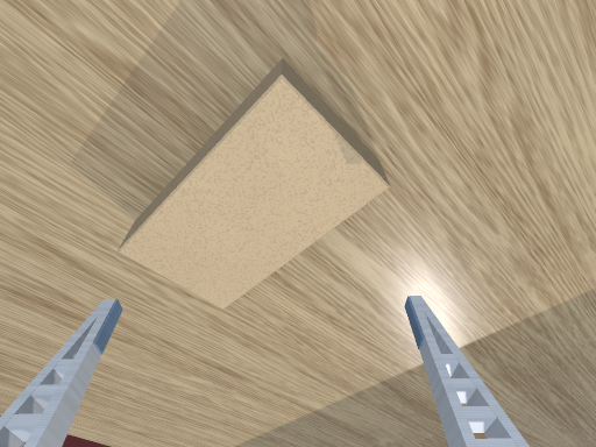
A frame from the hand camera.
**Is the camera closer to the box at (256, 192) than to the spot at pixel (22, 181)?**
yes

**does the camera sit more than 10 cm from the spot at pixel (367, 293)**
yes

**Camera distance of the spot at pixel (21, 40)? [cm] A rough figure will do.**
12

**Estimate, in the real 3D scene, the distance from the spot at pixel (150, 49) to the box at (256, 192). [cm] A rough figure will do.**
6

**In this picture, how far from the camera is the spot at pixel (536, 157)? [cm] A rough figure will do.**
15

